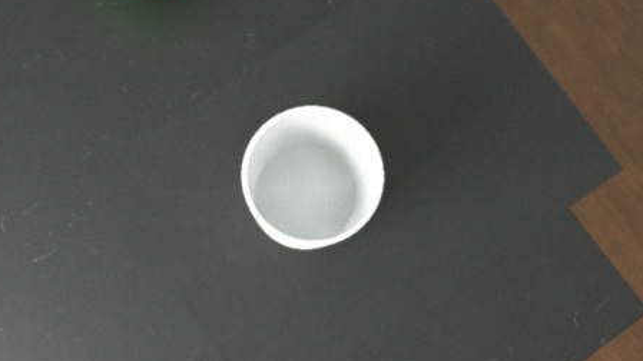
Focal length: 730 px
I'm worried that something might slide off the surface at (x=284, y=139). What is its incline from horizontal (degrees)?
roughly 86 deg

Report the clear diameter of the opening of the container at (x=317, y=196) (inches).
roughly 4 in

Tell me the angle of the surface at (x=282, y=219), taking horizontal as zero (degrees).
roughly 0 deg

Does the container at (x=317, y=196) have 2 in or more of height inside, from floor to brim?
yes

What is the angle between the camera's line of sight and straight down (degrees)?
roughly 11 deg

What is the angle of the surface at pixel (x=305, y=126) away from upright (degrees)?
roughly 3 deg

